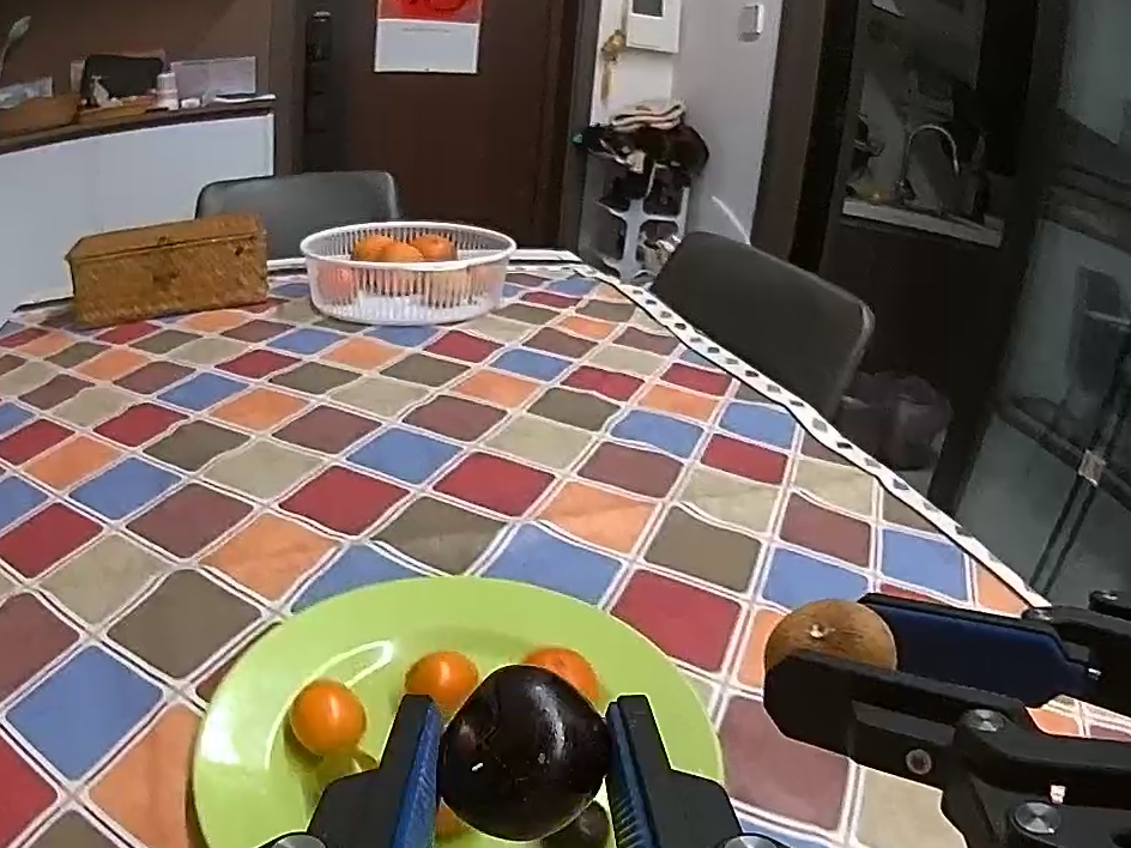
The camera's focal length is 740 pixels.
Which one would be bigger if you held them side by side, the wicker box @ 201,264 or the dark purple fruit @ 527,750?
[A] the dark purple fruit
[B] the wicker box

B

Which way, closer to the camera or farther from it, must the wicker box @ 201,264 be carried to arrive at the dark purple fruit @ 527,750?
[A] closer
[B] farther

A

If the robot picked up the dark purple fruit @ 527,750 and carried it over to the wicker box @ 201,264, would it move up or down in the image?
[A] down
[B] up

B

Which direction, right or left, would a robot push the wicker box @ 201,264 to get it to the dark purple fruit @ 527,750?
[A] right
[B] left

A

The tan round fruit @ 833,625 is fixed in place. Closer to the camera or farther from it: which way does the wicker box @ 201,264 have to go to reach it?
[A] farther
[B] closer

B

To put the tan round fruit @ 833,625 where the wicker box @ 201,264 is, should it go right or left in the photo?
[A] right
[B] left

B

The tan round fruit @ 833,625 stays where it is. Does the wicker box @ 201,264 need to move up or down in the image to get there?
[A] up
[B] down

B

